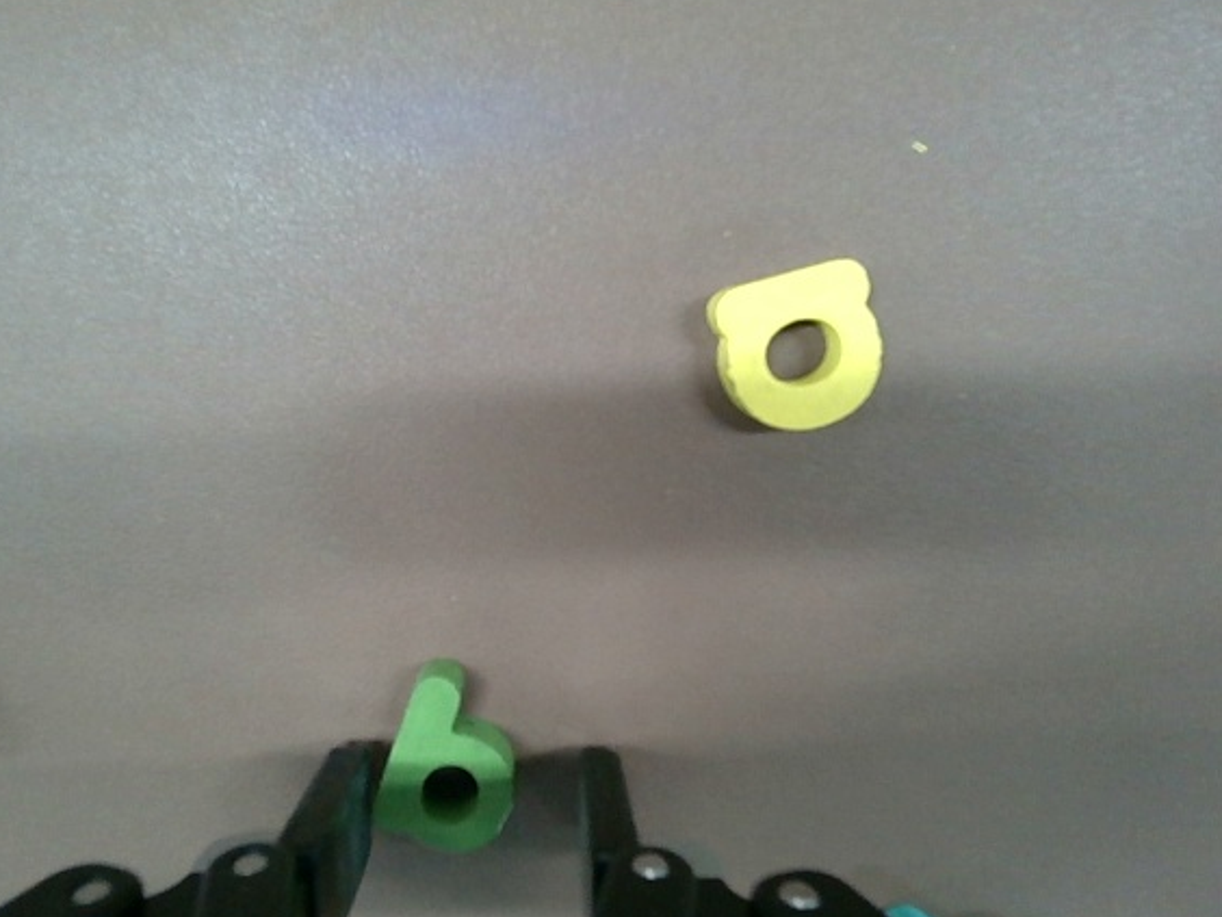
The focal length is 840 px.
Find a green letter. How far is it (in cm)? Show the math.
Location: (443, 761)
Endpoints: (394, 737), (514, 780)
Span in the image = sqrt((514 - 394)^2 + (780 - 737)^2) = 127 px
Real span ≈ 2.3 cm
Depth = focal length * real span / span in the image = 840 * 2.3 / 127 = 15.2 cm
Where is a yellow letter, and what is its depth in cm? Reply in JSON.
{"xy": [800, 345], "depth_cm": 13.9}
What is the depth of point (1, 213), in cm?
14.1
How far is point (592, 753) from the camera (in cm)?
15.3
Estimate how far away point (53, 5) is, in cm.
13.4
